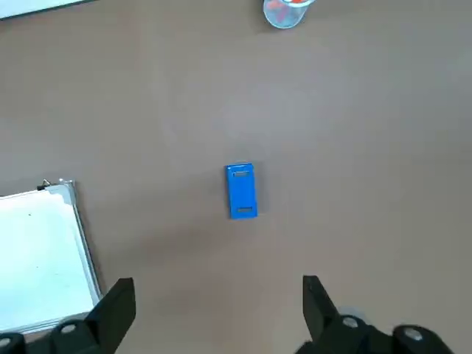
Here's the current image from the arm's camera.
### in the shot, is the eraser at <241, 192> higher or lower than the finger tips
Higher.

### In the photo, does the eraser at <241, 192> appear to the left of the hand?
No.

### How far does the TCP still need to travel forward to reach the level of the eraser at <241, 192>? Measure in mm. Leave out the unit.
400

